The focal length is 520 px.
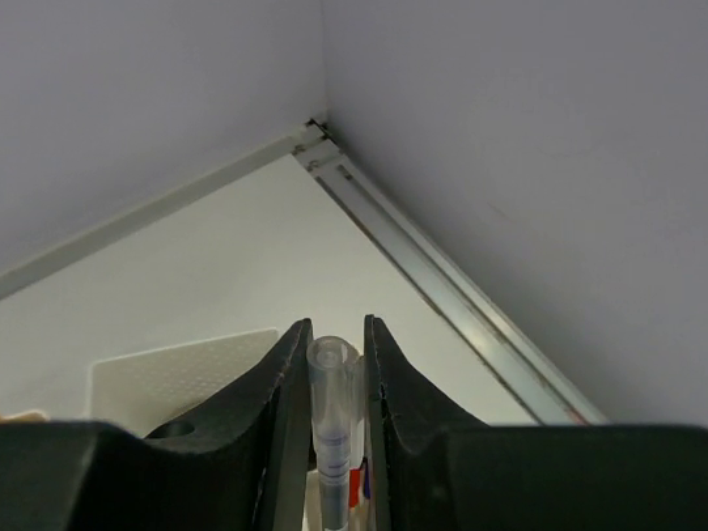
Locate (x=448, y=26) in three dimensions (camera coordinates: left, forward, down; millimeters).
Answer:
(-65, 356, -166)

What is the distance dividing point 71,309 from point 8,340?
5.5 centimetres

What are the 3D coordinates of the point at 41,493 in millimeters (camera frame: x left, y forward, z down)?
(19, 32, 14)

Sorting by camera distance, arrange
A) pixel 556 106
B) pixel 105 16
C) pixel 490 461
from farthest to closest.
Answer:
1. pixel 105 16
2. pixel 556 106
3. pixel 490 461

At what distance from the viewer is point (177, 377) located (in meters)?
0.339

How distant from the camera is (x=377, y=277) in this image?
1.554 feet

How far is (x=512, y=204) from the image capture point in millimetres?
396

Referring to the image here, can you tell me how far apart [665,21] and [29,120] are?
0.437 meters

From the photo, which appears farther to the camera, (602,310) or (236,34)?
(236,34)

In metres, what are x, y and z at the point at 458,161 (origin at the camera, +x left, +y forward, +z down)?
(-0.086, 0.426, -0.086)

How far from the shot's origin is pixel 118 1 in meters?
0.386

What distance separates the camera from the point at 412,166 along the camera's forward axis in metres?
0.491

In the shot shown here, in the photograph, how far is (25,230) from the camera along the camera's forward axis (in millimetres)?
473

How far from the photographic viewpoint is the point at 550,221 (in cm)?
37.0

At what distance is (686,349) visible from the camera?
0.324 m

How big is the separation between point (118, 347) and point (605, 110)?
0.403 metres

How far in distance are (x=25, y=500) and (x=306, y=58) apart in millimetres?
553

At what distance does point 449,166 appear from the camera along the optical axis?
1.447 ft

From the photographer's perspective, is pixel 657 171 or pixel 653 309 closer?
pixel 657 171

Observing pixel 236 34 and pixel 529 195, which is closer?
pixel 529 195

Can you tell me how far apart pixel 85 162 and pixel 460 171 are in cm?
33.2

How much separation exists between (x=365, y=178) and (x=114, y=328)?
0.285 m

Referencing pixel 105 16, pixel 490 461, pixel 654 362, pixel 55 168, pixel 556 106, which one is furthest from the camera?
pixel 55 168
